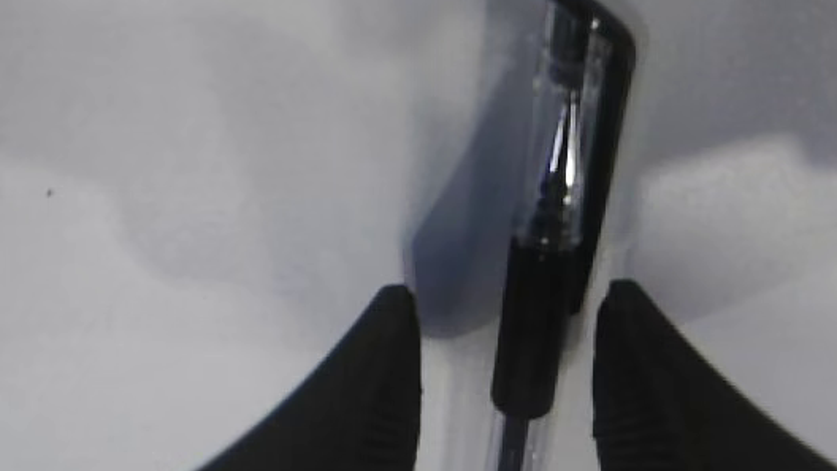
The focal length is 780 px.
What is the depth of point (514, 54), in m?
0.109
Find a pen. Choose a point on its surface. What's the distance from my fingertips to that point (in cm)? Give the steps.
Where the fingertips would meet: pixel (502, 305), depth ≈ 12.1 cm
Pen: pixel (587, 53), depth ≈ 10.1 cm
Ahead = object depth - fingertip depth = 10.1 - 12.1 = -2.0 cm
Right of the fingertips ≈ 1.1 cm
Down from the fingertips ≈ -3.7 cm
Distance = √(ahead² + right² + down²) = √((-2.0)² + 1.1² + (-3.7)²) = 4.3 cm
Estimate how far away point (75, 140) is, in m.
0.117
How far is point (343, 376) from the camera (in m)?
0.088
